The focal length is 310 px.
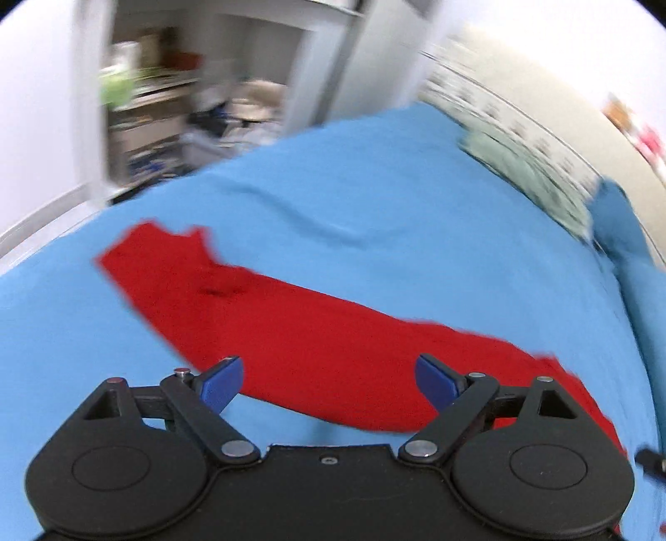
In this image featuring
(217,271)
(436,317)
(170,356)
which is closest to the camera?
(170,356)

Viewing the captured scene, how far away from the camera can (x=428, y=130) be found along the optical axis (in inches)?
35.35

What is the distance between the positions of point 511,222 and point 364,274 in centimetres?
55.8

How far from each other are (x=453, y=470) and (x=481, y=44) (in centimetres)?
166.1

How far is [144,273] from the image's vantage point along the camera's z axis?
24.6 cm

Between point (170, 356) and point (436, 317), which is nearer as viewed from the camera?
point (170, 356)

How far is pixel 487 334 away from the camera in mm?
371

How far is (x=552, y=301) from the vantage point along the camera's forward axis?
20.22 inches

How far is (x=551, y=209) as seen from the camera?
91.0cm

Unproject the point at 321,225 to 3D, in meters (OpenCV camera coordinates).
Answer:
(-0.013, -0.073, 0.375)

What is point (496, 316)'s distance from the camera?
405mm

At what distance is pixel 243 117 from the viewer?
0.749 metres

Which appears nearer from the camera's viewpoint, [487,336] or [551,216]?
[487,336]

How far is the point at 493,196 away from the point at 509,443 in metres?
0.859

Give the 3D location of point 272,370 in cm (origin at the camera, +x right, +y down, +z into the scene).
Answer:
(-4.8, 7.0, 23.9)

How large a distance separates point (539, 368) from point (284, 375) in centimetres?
37.0

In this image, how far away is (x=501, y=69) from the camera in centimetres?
100.4

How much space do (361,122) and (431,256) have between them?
1.473 feet

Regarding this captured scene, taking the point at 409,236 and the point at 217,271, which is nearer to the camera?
the point at 217,271

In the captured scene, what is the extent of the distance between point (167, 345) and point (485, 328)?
0.379 metres

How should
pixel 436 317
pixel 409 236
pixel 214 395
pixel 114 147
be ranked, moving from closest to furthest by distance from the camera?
pixel 214 395 → pixel 436 317 → pixel 409 236 → pixel 114 147

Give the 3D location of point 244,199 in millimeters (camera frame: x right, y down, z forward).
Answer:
(-105, -103, 353)

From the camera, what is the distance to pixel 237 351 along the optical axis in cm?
23.9
